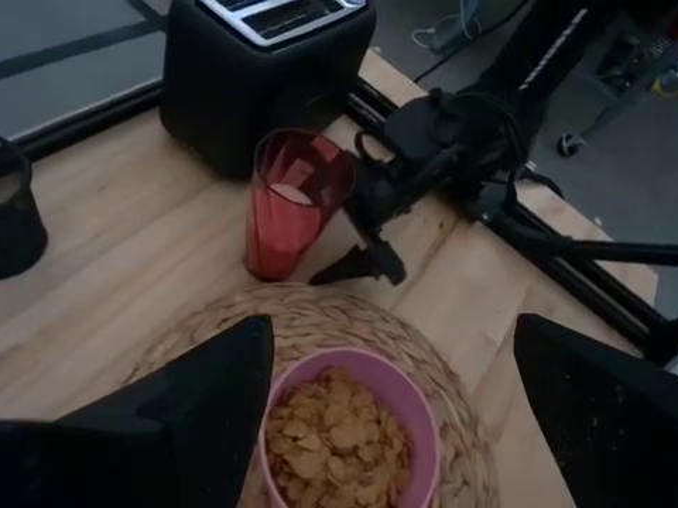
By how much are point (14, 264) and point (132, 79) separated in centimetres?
147.3

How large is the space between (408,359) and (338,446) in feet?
0.535

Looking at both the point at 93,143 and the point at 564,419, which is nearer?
the point at 564,419

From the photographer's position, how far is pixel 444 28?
2.609 metres

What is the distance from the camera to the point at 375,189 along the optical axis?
45.5 cm

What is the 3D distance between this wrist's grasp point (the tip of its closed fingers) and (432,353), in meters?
0.425

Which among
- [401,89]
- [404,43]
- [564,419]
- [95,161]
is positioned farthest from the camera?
[404,43]

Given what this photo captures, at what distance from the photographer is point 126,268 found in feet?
1.501

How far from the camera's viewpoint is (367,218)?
481 mm

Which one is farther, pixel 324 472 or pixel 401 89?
pixel 401 89

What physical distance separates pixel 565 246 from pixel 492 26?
2697 mm

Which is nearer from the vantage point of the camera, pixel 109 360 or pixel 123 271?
pixel 109 360

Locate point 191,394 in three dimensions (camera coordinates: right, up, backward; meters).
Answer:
(-0.021, -0.020, -0.067)

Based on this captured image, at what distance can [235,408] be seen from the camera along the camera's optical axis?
82 millimetres

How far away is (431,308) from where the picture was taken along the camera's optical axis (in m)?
0.556

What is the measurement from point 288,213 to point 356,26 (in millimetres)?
256

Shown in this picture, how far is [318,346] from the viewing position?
47.2cm

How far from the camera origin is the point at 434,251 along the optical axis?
60.7 centimetres

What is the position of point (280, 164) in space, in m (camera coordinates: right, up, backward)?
(-0.057, 0.087, -0.450)

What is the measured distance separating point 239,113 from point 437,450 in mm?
364

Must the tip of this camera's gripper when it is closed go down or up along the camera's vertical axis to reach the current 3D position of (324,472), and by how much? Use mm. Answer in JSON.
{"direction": "down", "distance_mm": 145}

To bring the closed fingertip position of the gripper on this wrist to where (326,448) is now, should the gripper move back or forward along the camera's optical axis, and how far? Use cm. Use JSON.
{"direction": "forward", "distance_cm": 24.9}

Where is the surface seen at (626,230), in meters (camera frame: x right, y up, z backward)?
(1.447, 0.117, -2.223)

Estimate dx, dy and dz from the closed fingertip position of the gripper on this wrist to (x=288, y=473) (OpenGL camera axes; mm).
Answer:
(-53, -145, -233)

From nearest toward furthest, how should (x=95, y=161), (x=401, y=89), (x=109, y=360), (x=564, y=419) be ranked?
(x=564, y=419) → (x=109, y=360) → (x=95, y=161) → (x=401, y=89)

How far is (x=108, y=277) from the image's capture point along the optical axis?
44.8cm

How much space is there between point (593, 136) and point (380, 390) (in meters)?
2.755
